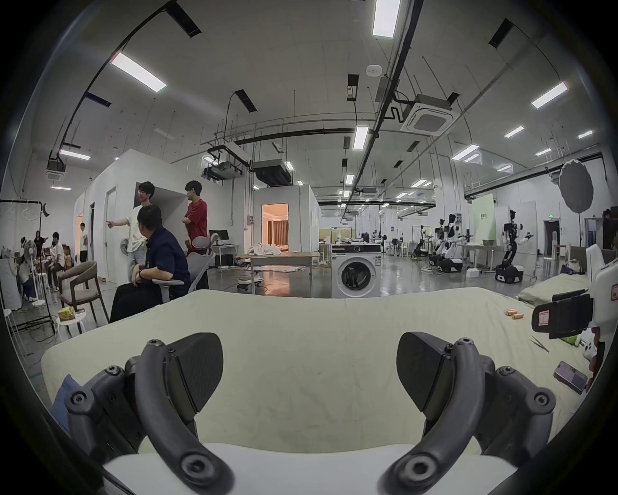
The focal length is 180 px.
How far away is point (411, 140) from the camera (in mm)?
6251

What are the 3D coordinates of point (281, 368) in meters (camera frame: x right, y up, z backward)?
(-0.076, -0.327, -0.422)

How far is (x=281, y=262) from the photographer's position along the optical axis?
2124 millimetres

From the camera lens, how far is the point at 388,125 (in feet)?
17.89

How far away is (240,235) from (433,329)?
679.3 centimetres

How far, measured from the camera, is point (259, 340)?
564 mm

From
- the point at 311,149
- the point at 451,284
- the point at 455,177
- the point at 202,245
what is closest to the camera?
the point at 202,245

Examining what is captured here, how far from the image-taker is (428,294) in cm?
94.4

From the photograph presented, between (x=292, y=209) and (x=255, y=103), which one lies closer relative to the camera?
(x=255, y=103)

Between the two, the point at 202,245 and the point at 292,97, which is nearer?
the point at 202,245

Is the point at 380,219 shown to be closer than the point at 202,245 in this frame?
No

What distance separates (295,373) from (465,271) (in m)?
5.53

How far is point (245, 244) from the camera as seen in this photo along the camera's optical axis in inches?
262.51

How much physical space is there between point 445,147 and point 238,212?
8828mm

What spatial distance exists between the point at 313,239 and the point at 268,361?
23.214 ft

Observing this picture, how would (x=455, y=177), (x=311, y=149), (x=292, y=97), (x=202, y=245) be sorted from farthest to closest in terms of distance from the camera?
(x=311, y=149) → (x=455, y=177) → (x=292, y=97) → (x=202, y=245)

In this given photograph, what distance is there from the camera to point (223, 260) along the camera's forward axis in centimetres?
573.4

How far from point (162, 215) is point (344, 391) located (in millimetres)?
6841

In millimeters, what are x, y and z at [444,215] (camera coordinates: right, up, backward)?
(5157, 1237, -5663)

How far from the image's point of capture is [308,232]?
7.05m

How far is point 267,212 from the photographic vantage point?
758.7 centimetres

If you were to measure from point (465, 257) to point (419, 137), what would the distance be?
5.26 metres

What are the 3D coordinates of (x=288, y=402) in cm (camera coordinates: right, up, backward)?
(-4.6, -33.3, -29.9)
